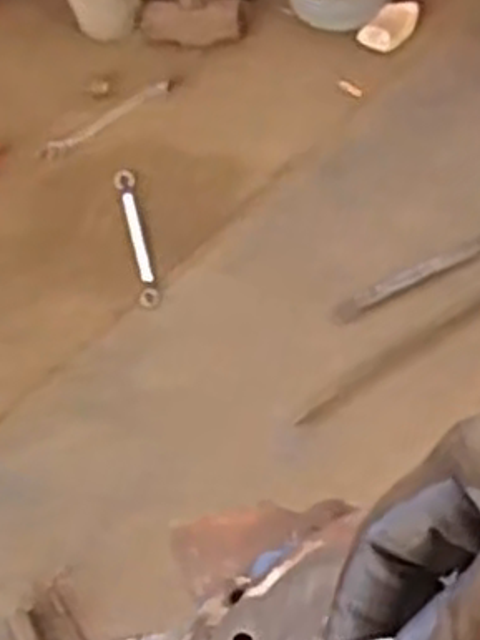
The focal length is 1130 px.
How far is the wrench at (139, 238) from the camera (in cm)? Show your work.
Edges: (123, 169), (151, 307)
Real size across the line of sight ≈ 21.7 cm
Size in pixels = √((151 − 123)² + (307 − 169)²) = 141 px
Distance = focal length × real size ÷ size in pixels = 1130 × 21.7 ÷ 141 = 173.9 cm
